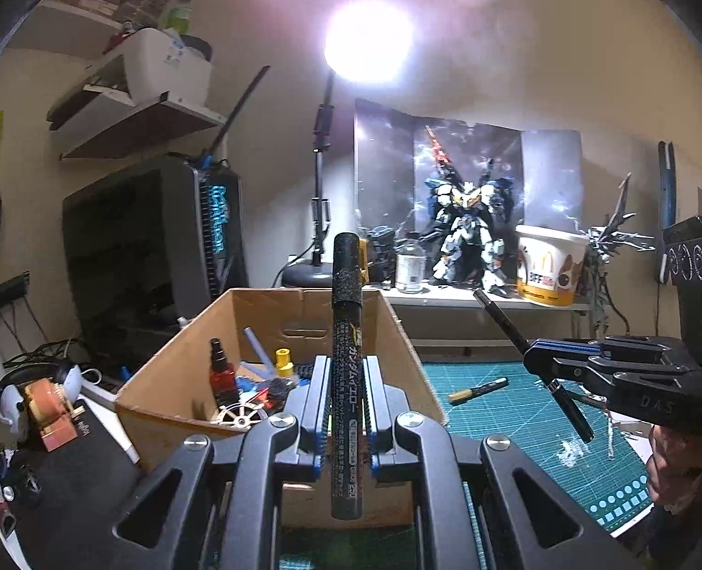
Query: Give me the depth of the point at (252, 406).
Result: around 32.1 cm
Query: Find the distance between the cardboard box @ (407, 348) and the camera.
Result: around 29.0 cm
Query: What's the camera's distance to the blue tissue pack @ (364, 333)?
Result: I don't see a blue tissue pack.
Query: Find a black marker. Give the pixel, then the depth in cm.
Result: (347, 376), 11.3 cm
